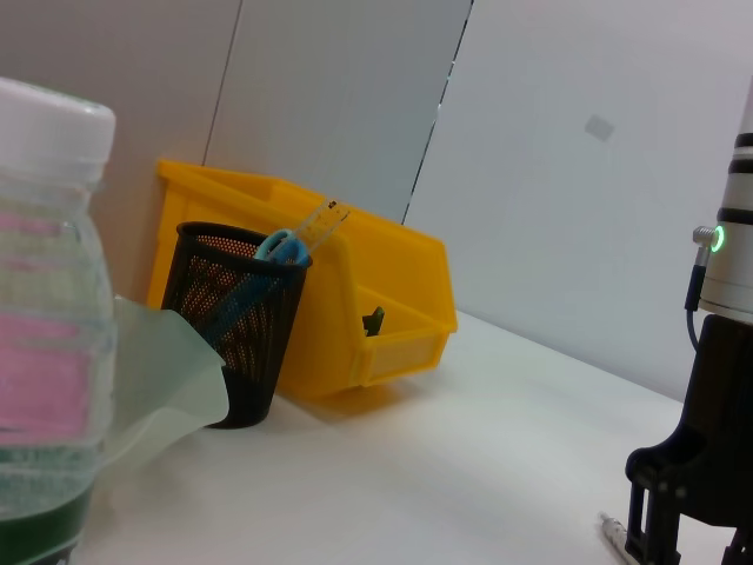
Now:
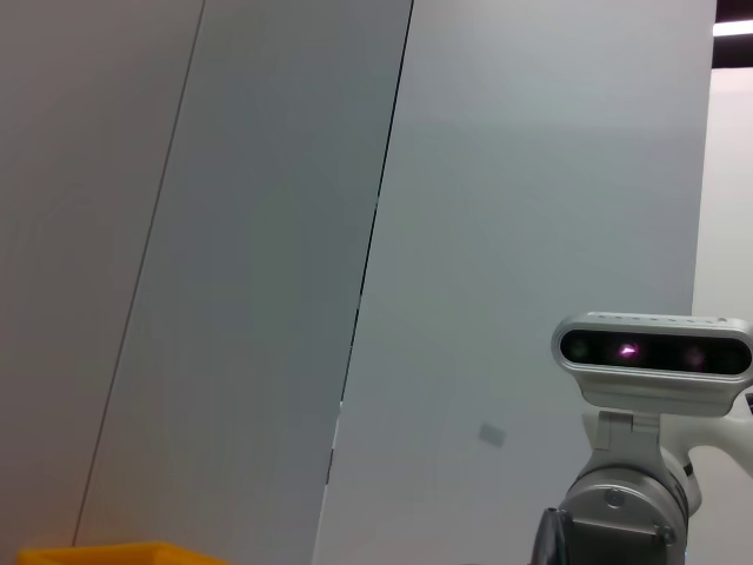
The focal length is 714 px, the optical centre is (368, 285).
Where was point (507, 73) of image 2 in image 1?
out of view
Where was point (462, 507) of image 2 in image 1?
[554, 195]
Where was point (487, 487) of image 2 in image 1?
[583, 179]
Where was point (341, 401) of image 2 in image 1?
[448, 78]
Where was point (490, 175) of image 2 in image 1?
out of view
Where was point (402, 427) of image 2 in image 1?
[508, 112]
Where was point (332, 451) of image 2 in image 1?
[433, 125]
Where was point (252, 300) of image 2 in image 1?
out of view
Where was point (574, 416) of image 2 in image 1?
[693, 116]
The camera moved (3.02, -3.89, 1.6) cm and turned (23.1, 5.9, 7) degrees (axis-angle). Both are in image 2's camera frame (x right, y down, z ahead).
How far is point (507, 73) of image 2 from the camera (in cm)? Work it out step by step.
Match in image 1: out of view, so can't triangulate
Estimated depth ~ 95.0 cm
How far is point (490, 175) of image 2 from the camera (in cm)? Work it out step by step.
Match in image 1: out of view, so can't triangulate
Estimated depth ~ 92.7 cm
